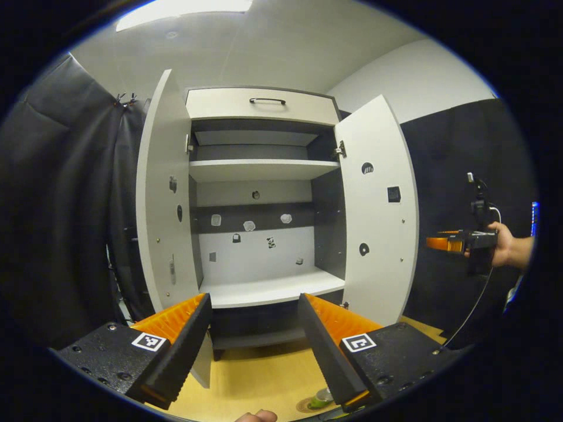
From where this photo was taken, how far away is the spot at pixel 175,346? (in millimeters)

59 mm from the camera.

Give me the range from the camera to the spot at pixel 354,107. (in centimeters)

Maybe 163.8 cm.

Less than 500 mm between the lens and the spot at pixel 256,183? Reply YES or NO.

NO.

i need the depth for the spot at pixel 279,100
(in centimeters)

Its depth is about 50.6 cm.

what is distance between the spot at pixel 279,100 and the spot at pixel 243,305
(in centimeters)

71.5 cm or so.

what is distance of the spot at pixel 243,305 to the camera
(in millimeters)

Depth: 458 mm.

